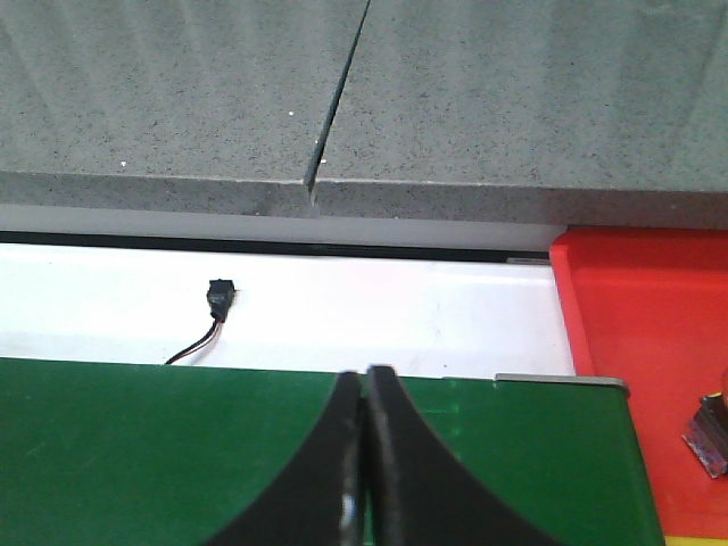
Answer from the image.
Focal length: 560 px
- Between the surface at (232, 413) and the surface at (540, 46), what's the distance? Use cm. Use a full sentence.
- A straight line from the surface at (232, 413) to the surface at (540, 46) would be 52.5 cm long.
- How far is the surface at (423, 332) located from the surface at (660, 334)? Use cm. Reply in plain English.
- Straight-line distance, the surface at (423, 332) to the surface at (660, 334): 18.7 cm.
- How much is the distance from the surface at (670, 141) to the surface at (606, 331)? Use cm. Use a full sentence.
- As the crow flies, the surface at (670, 141) to the surface at (606, 331) is 17.5 cm.
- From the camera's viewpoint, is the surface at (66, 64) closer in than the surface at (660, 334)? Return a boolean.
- False
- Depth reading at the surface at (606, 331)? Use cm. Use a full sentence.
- The camera sees the surface at (606, 331) at a depth of 45.5 cm.
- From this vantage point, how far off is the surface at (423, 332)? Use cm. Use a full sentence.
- From the lens, the surface at (423, 332) is about 46.7 cm away.
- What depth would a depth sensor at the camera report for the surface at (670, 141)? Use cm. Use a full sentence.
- The camera is separated from the surface at (670, 141) by 48.4 cm.
